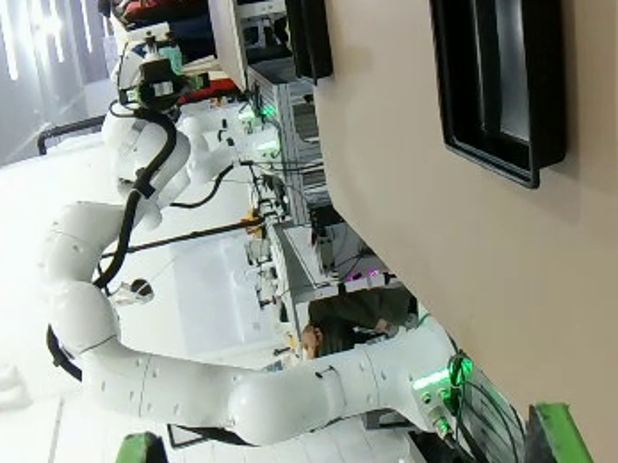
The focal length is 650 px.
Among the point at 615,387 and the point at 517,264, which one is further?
the point at 517,264

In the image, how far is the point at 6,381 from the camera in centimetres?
409.2

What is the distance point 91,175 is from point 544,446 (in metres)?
4.25

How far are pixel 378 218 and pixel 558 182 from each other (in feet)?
1.51

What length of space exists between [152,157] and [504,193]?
85.4 centimetres

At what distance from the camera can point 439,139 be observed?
57.8 centimetres

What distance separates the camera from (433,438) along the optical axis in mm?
1223

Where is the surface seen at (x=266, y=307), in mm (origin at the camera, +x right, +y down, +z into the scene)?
(-191, 331, 2834)

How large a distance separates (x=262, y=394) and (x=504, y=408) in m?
0.38

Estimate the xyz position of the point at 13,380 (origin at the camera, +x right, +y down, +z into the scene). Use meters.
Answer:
(-2.076, 1.001, 4.109)

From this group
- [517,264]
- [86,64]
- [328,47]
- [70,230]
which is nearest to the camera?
[517,264]

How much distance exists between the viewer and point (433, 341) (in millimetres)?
1081

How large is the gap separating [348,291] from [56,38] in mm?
4471

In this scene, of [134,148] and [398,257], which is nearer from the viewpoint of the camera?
[398,257]

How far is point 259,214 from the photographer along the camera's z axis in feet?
9.98

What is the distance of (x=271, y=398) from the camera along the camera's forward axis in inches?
39.35

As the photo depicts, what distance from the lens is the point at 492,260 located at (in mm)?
513

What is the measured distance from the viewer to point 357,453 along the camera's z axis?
3474mm

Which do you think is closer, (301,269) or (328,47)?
(328,47)

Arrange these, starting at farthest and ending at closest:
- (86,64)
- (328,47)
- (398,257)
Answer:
1. (86,64)
2. (328,47)
3. (398,257)

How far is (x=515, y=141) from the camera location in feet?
1.40

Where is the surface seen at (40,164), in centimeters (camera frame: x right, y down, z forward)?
(-176.2, -44.4, 397.6)

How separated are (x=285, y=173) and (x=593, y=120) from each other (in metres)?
2.33
